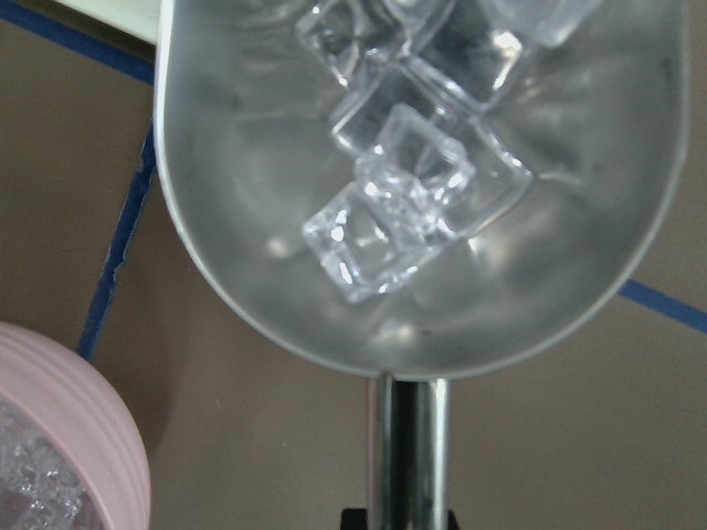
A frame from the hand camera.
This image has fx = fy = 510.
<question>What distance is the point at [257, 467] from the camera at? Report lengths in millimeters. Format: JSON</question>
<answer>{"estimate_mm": 304}</answer>
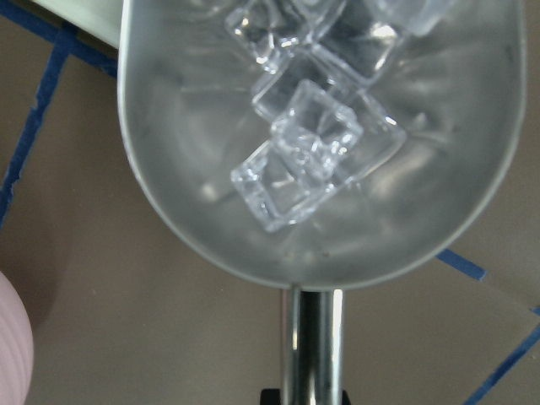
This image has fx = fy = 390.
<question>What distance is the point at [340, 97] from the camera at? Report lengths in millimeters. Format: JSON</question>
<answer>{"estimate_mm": 116}</answer>
